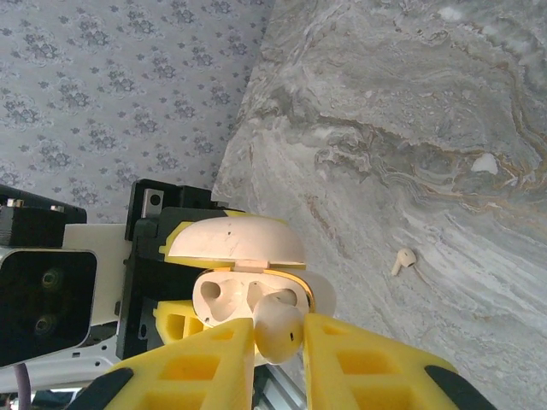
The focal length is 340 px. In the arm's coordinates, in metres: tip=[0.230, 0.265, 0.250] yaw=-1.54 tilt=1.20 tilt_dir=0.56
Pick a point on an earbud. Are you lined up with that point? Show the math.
Earbud: at (278, 319)
Where the gripper would land, going straight down: (278, 331)
Error right in the picture: about 0.005 m
Error up in the picture: about 0.002 m
Picture right, in the arm's axes = (cos(yaw), sin(yaw)) = (cos(-1.54), sin(-1.54)) = (0.031, -1.000)
Picture up, in the arm's axes = (-sin(yaw), cos(yaw)) = (1.000, 0.031)
Move = error right * picture right + error up * picture up = 0.005 * (0.031, -1.000) + 0.002 * (1.000, 0.031) = (0.002, -0.005) m
Target = tip + move = (0.230, 0.265) + (0.002, -0.005) = (0.232, 0.260) m
Length of the move = sqrt(0.002^2 + (-0.005)^2) = 0.005 m
Lined up (within 0.02 m)? 0.005 < 0.02, so yes
